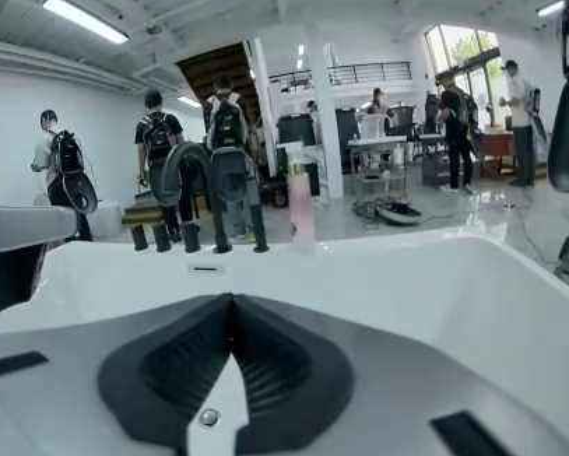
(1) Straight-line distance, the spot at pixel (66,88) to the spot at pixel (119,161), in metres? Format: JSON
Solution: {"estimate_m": 1.60}
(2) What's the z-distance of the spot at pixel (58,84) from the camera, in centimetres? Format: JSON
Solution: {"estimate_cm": 144}
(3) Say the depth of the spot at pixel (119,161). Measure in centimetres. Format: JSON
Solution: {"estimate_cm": 297}
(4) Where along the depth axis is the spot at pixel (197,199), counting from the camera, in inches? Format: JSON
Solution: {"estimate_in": 124}
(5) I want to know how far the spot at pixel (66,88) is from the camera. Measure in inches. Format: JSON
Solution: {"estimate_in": 63}
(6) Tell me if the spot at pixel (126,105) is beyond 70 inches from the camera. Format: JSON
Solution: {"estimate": true}
